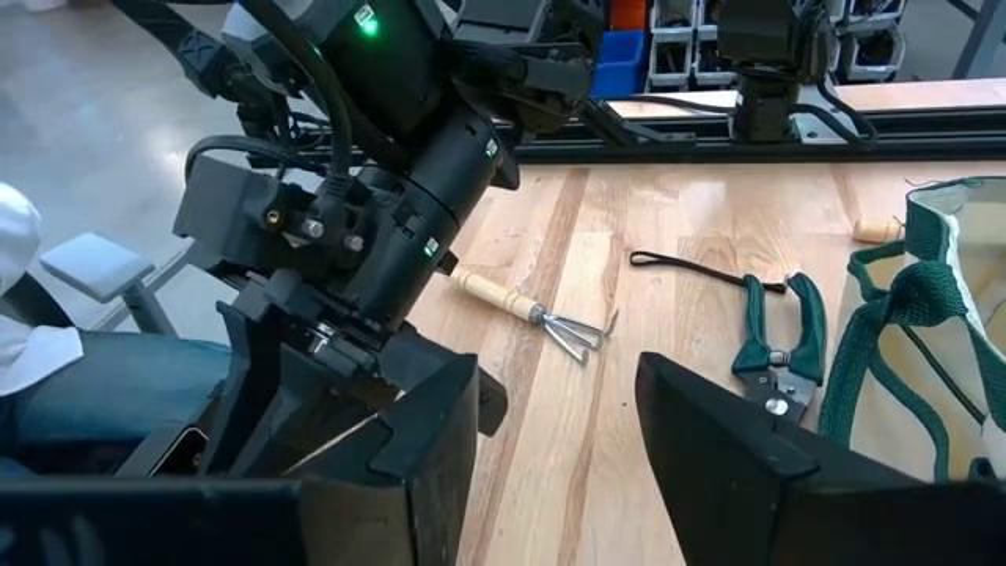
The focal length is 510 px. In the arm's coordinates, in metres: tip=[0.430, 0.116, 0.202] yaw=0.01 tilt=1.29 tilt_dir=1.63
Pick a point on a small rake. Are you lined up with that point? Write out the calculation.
Small rake: at (541, 319)
Spot straight below the gripper: below the picture
Offset right in the picture ≈ -0.013 m
Offset up in the picture ≈ 0.223 m
Picture right, in the arm's axes = (cos(yaw), sin(yaw)) = (cos(0.01), sin(0.01)) = (1.000, 0.010)
Picture up, in the arm's axes = (-sin(yaw), cos(yaw)) = (-0.010, 1.000)
Move = offset right · picture right + offset up · picture up = -0.013 · (1.000, 0.010) + 0.223 · (-0.010, 1.000) = (-0.015, 0.223) m
Target = tip + move = (0.430, 0.116) + (-0.015, 0.223) = (0.415, 0.339) m
Distance to move = √((-0.015)² + 0.223²) = 0.224 m
Lined up (within 0.02 m)? 0.224 ≥ 0.02, so no
